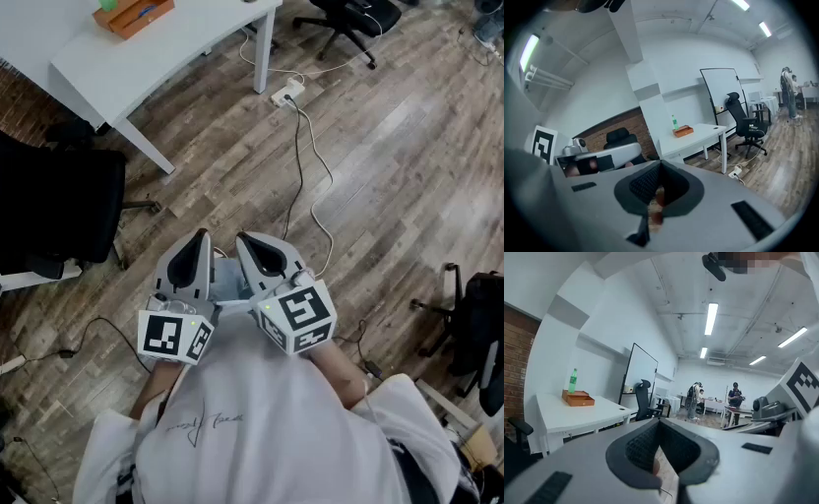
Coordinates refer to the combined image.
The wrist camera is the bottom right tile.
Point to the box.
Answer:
[579,399]

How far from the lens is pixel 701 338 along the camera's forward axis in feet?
12.116

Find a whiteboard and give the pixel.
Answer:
(640, 371)

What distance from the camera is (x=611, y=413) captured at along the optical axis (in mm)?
743

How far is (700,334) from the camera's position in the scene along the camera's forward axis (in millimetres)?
3395

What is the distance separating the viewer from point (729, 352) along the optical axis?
4.182 meters

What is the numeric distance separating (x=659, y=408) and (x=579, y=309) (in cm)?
209.8

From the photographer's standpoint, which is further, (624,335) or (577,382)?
(624,335)

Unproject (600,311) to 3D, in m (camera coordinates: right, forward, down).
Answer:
(-0.800, 0.924, -0.876)

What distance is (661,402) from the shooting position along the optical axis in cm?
345.0

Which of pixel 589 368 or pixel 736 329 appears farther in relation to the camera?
pixel 736 329

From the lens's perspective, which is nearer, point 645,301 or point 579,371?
point 579,371

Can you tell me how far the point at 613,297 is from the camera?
103.5 cm

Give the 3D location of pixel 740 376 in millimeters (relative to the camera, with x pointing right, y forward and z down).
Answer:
(4734, 4725, -61)

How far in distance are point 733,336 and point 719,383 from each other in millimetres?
2857

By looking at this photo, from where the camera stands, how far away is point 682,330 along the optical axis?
339.0cm

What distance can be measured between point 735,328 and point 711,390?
357.9 centimetres

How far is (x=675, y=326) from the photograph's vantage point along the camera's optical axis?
9.595 ft

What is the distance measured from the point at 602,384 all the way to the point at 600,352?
52.0 cm
